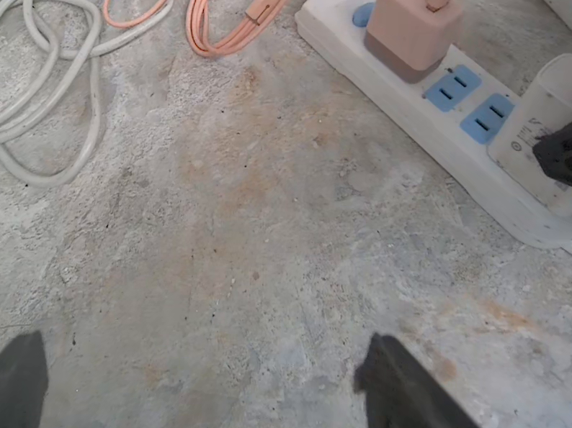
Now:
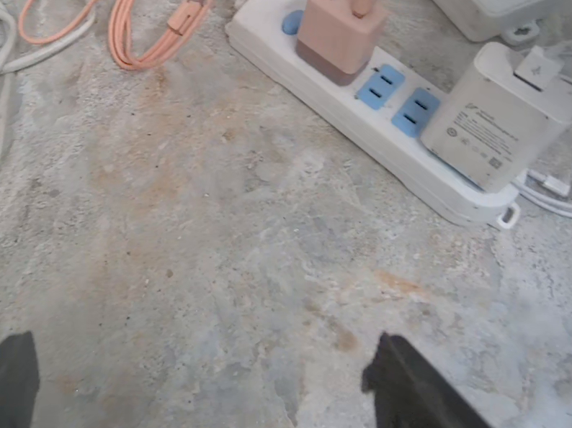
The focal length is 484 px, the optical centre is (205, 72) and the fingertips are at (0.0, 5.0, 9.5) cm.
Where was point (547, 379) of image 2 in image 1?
out of view
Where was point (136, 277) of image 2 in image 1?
[222, 275]
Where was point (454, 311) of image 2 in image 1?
[571, 353]
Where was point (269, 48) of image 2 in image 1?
[337, 39]
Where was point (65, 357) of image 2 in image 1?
[151, 347]
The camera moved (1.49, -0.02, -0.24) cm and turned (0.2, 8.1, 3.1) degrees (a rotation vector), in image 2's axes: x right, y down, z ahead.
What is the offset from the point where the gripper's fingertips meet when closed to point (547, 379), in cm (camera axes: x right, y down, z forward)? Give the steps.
Match in image 1: out of view, so can't triangulate
Estimated depth ≈ 22.9 cm
Right of the camera ≈ 16.3 cm
Down from the camera ≈ 13.6 cm
Offset = (right, down, depth) - fingertips = (16.3, 13.6, 22.9) - (0.0, 5.0, 9.5) = (16.3, 8.6, 13.4) cm
Between the fingers? no
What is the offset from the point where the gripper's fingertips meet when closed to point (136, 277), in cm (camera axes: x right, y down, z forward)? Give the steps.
Match in image 1: (222, 275)
Lens distortion: small
With the camera's turn undone = (222, 275) rotated by (-0.2, -8.1, -3.1) degrees = (164, 278)
Disparity in x = 164 - 136 = 28 px
Pixels from centre = 164 - 205 = -41 px
Depth = (focal length × move right - pixels from centre × move ahead) / disparity = (484 × 1.49 - (-41) × (-0.24)) / 28 = (721.16 - 9.84) / 28 = 711.32 / 28 = 25.4 cm
Right of the camera ≈ -3.6 cm
Down from the camera ≈ 10.0 cm
Offset = (right, down, depth) - fingertips = (-3.6, 10.0, 25.4) - (0.0, 5.0, 9.5) = (-3.6, 5.0, 15.9) cm
Between the fingers? no
